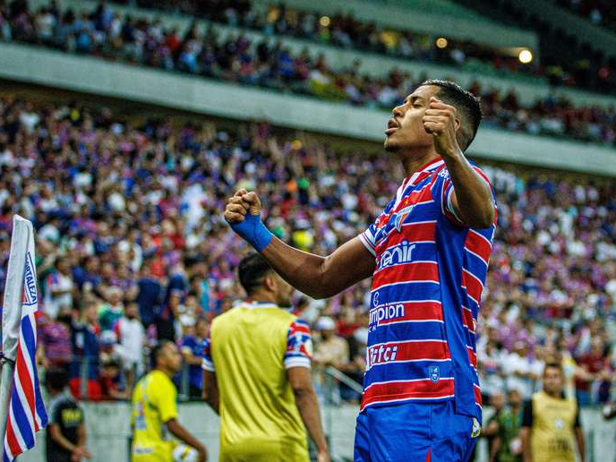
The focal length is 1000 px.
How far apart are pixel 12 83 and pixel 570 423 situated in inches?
745

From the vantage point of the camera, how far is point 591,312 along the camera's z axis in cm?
2242

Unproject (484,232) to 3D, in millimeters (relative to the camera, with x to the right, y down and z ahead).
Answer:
(670, 5, 3786)

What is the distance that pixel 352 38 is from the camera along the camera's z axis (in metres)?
32.9

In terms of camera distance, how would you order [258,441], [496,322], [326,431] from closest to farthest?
1. [258,441]
2. [326,431]
3. [496,322]

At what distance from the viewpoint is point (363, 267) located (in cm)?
424

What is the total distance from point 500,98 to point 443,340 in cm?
3220

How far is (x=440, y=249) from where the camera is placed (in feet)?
12.1

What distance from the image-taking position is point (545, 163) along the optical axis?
33.7 metres

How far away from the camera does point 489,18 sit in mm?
38744

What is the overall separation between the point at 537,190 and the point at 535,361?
14823 mm

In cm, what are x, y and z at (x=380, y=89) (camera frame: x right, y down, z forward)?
(225, -440, 3116)

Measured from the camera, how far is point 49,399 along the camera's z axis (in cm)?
1012

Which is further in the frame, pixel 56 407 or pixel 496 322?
pixel 496 322

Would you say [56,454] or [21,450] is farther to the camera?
[56,454]

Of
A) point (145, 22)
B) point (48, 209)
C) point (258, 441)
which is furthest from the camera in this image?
point (145, 22)

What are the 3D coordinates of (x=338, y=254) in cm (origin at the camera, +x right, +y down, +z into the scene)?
(13, 10, 428)

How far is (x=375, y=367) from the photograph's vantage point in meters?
3.76

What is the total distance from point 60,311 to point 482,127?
23.5 meters

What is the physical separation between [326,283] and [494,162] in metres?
29.6

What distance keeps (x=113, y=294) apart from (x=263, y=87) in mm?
16936

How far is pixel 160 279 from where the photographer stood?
1379cm

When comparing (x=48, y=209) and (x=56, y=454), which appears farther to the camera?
(x=48, y=209)
